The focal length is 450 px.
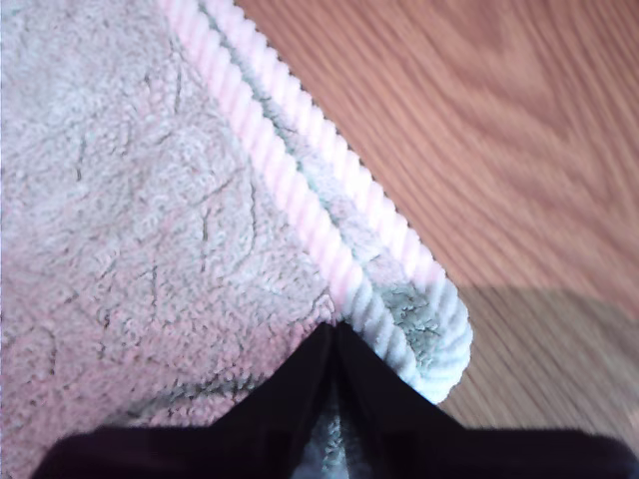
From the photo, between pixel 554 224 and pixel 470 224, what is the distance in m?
0.026

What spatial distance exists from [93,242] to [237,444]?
96 mm

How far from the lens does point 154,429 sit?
57 millimetres

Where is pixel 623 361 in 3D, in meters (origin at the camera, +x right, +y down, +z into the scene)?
(0.089, 0.036, 0.135)

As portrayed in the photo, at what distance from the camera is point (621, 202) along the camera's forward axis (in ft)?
0.463

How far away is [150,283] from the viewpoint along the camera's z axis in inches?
5.05

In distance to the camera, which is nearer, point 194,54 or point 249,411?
point 249,411

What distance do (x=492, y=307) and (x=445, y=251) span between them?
0.85 inches

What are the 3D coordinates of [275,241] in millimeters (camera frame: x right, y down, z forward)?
(-15, 0, 131)

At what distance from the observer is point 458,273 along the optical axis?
0.138 m

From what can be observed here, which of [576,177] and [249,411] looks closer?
[249,411]

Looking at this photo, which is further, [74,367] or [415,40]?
[415,40]

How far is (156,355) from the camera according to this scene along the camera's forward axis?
12.5 cm

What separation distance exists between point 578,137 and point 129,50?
14.2 cm

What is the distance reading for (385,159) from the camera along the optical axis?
0.467ft

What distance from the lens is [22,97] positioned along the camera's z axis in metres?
0.133

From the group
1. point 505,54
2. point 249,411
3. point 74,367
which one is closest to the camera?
point 249,411

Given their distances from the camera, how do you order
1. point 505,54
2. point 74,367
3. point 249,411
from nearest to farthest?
point 249,411
point 74,367
point 505,54

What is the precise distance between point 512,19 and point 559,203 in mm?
62

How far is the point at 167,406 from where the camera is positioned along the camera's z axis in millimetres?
123

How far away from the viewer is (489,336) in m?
0.136

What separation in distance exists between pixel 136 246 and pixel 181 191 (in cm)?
2.0

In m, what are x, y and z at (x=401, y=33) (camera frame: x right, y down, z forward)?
(0.025, -0.068, 0.148)
